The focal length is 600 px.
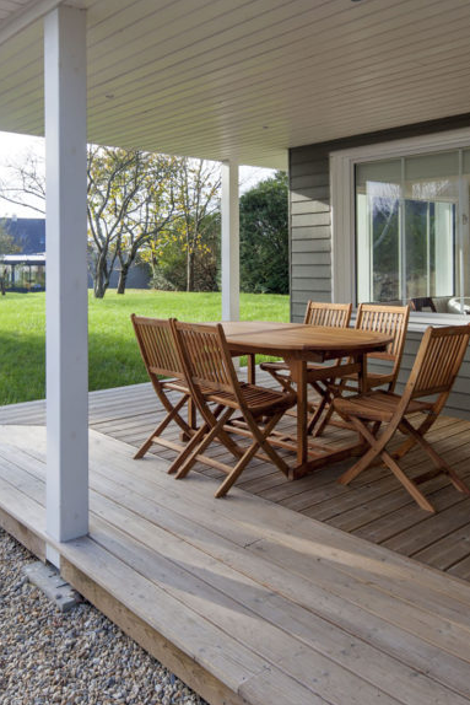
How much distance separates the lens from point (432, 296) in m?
5.60

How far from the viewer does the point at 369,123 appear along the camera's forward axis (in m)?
5.22

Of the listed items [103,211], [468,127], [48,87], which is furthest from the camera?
[103,211]

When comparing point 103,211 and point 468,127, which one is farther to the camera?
point 103,211

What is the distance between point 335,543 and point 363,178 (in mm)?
4179

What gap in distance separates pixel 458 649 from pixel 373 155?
4.69 meters

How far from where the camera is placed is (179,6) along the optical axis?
2.62 meters

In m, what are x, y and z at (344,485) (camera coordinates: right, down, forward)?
(0.61, 0.72, 3.54)

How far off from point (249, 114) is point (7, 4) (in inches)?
103

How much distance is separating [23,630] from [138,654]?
19.1 inches

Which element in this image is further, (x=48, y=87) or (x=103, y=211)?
(x=103, y=211)

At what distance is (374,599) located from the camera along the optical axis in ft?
7.61

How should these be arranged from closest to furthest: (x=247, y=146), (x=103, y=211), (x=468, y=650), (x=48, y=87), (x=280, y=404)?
(x=468, y=650) → (x=48, y=87) → (x=280, y=404) → (x=247, y=146) → (x=103, y=211)

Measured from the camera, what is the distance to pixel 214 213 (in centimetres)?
1438

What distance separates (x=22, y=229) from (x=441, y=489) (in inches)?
717

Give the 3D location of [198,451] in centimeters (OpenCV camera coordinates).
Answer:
(-22, 54, 354)

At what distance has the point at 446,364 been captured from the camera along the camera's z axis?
3439mm

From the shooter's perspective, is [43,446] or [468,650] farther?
[43,446]

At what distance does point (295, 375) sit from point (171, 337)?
80cm

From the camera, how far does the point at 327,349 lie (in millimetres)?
3486

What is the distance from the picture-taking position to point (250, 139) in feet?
19.5

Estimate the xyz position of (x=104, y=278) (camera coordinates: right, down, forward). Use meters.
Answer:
(-3.10, -1.81, 14.04)

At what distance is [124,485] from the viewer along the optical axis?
3.40m
